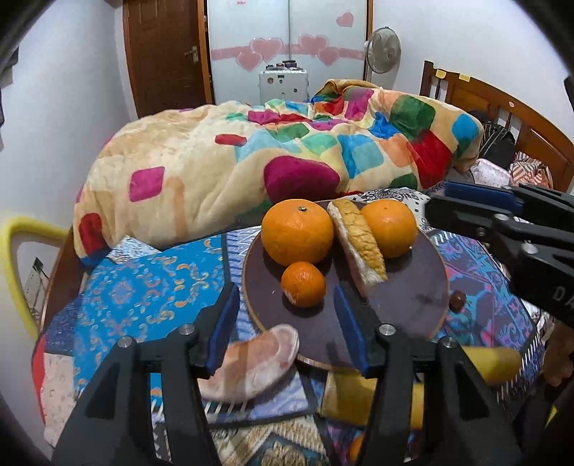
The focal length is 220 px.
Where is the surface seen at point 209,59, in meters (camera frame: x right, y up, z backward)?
(-0.642, 1.409, -1.313)

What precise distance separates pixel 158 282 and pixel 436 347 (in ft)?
0.793

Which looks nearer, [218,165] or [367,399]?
[367,399]

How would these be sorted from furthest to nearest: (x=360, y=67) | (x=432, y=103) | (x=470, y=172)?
1. (x=360, y=67)
2. (x=470, y=172)
3. (x=432, y=103)

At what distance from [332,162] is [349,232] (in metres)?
0.329

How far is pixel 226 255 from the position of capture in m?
0.234

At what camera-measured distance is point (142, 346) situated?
6.2 cm

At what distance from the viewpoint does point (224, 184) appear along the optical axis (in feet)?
1.331

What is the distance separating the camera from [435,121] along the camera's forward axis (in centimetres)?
46.6

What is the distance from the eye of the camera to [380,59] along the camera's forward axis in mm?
1163

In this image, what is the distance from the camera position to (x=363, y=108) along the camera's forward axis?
693mm

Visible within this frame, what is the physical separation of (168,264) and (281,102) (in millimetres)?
917

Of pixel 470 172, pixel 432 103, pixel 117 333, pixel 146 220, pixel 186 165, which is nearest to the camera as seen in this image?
pixel 117 333

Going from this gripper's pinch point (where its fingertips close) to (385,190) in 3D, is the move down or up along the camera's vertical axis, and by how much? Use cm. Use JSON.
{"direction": "up", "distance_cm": 9.8}

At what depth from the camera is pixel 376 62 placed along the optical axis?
1189 mm

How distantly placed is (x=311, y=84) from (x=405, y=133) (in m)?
1.508

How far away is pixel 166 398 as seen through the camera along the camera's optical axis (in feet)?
0.135

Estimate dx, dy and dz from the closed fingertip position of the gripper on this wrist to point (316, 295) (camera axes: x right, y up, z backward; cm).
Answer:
(2.2, -1.4, -3.2)

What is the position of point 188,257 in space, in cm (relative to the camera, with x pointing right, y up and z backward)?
(-11.1, -2.9, -22.9)

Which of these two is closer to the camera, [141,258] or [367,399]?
[367,399]

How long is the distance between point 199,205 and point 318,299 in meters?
0.314

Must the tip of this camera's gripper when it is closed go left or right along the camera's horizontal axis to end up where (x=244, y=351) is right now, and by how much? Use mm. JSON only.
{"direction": "left", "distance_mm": 29}

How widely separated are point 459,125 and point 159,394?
2.557 ft

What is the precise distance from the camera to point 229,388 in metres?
0.114

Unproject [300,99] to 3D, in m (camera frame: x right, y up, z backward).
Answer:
(0.091, 0.970, -1.418)

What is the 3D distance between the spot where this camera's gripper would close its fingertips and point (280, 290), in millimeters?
63

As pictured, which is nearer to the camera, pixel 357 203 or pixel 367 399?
pixel 367 399
